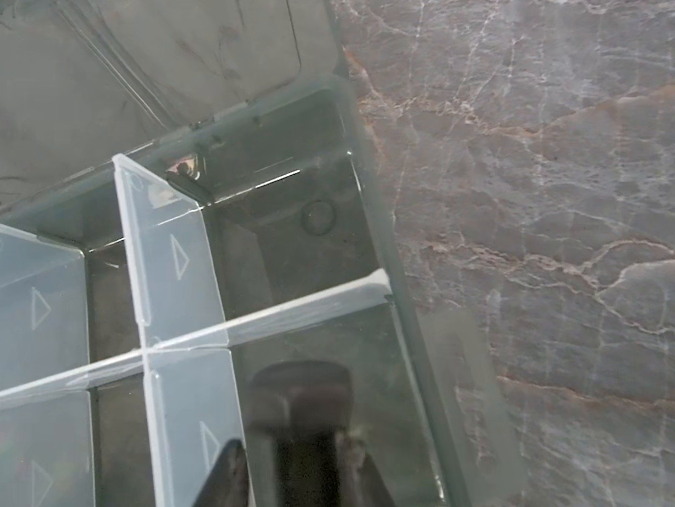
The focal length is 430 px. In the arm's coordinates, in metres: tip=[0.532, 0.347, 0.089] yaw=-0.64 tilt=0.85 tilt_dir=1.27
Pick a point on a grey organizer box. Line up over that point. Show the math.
Grey organizer box: pixel (109, 230)
Spot straight below the gripper: (285, 464)
Offset right in the image: about -0.105 m
Offset up in the image: about 0.076 m
Image right, in the arm's axes = (cos(yaw), sin(yaw)) = (cos(-0.64), sin(-0.64)) = (0.802, -0.597)
Image up, in the arm's axes = (-sin(yaw), cos(yaw)) = (0.597, 0.802)
Move = offset right * image right + offset up * image up = -0.105 * (0.802, -0.597) + 0.076 * (0.597, 0.802) = (-0.039, 0.124) m
New position = tip + move = (0.532, 0.347) + (-0.039, 0.124) = (0.493, 0.471) m
Distance to move = sqrt((-0.039)^2 + 0.124^2) = 0.130 m
Lined up before moving (within 0.02 m)? 0.130 >= 0.02, so no
